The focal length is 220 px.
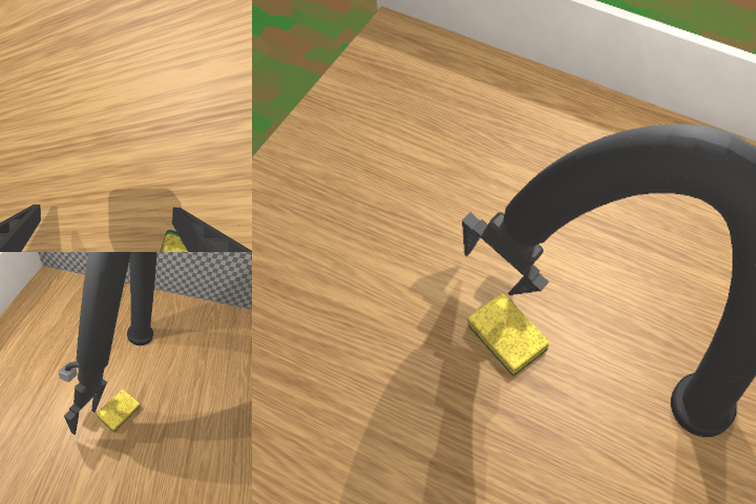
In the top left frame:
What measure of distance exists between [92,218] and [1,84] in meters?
0.135

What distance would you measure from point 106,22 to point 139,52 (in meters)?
0.033

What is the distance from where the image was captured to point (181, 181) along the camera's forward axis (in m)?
0.151

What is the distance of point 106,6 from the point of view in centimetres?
17.0

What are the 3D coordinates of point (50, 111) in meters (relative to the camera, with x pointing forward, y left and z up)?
(0.175, 0.060, 0.011)

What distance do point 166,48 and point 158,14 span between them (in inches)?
0.91

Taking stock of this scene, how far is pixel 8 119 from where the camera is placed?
18.3cm

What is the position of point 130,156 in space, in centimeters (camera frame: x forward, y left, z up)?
(15.9, -0.3, -2.2)

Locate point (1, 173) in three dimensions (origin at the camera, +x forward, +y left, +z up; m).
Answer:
(0.182, 0.108, -0.041)

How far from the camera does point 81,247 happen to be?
0.534ft

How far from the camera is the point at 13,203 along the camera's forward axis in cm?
17.8

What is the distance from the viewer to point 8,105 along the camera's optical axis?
0.184m

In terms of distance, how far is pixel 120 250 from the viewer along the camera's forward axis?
156mm

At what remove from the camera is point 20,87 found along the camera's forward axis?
182 millimetres

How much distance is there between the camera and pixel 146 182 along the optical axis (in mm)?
156
